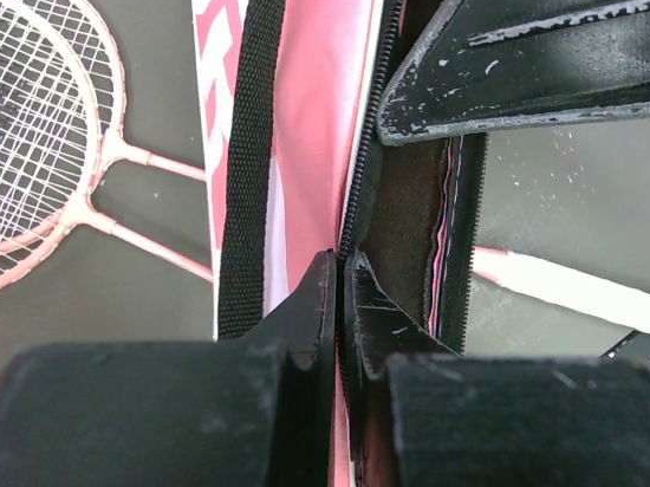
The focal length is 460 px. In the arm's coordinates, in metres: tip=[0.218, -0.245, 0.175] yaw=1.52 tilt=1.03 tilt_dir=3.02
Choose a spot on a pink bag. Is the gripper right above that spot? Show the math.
Pink bag: at (310, 121)
Spot straight below the gripper: (313, 270)
Error right in the picture ≈ -0.011 m
Error up in the picture ≈ 0.048 m
Picture right, in the arm's axes = (cos(yaw), sin(yaw)) = (cos(1.52), sin(1.52)) = (0.051, 0.999)
Picture up, in the arm's axes = (-sin(yaw), cos(yaw)) = (-0.999, 0.051)
Move = error right * picture right + error up * picture up = -0.011 * (0.051, 0.999) + 0.048 * (-0.999, 0.051) = (-0.049, -0.009) m
New position = tip + move = (0.218, -0.245) + (-0.049, -0.009) = (0.169, -0.254) m
Length of the move = sqrt((-0.049)^2 + (-0.009)^2) = 0.050 m
Lined up (within 0.02 m)? 0.050 >= 0.02, so no
